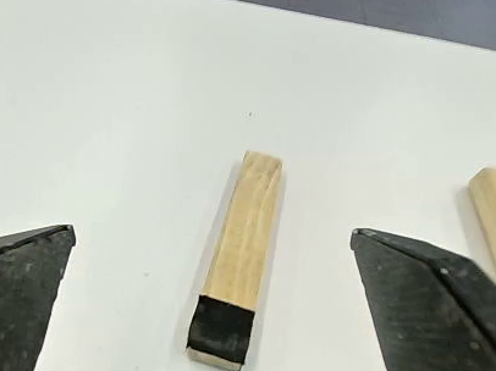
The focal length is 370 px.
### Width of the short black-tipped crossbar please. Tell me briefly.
About 2.5 centimetres.

